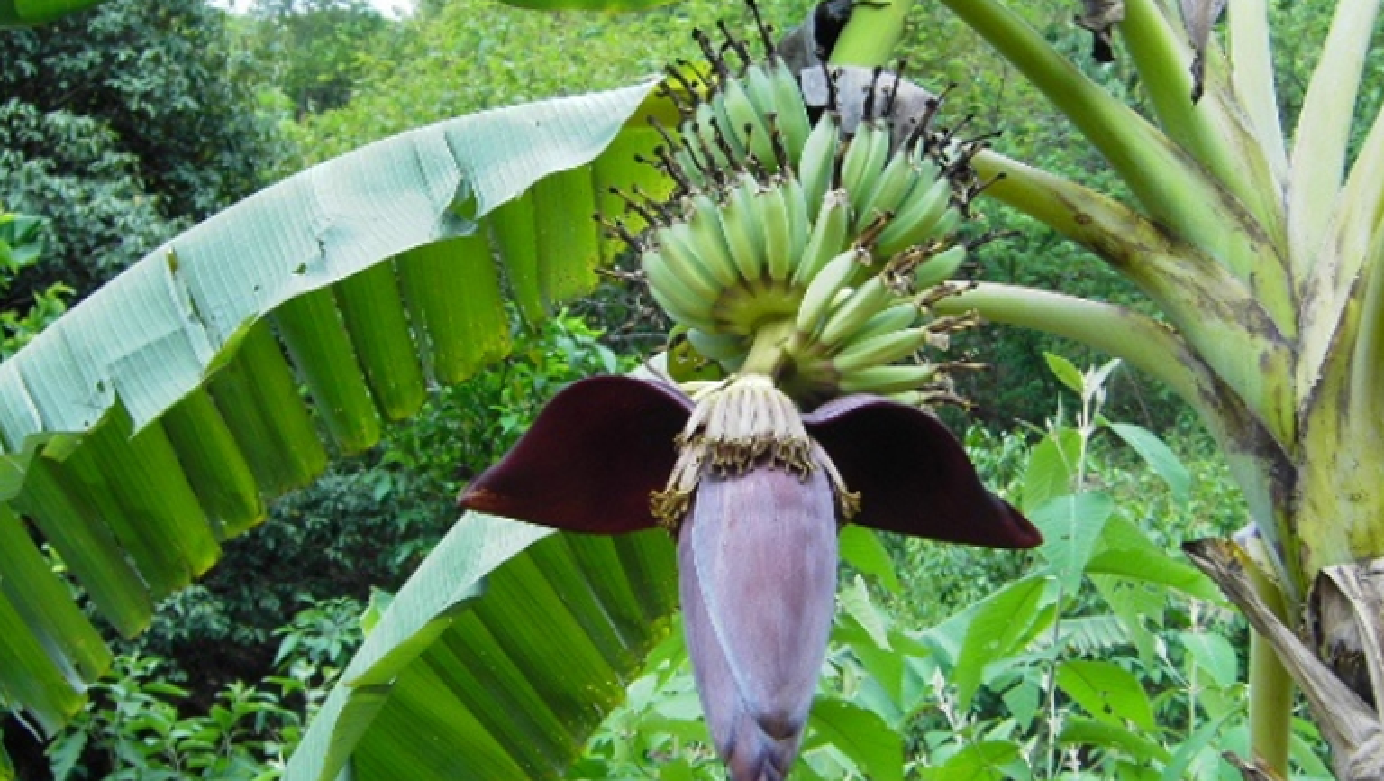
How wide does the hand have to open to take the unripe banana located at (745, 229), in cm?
Just about 3.0 cm.
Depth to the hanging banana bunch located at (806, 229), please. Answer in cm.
Approximately 207.7 cm.
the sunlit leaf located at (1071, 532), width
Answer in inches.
Just about 2.8 in.
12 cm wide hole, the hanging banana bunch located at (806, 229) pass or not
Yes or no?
No
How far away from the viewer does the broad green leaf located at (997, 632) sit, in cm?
Looks like 263.0 cm.
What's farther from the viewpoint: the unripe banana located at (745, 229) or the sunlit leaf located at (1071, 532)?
The sunlit leaf.
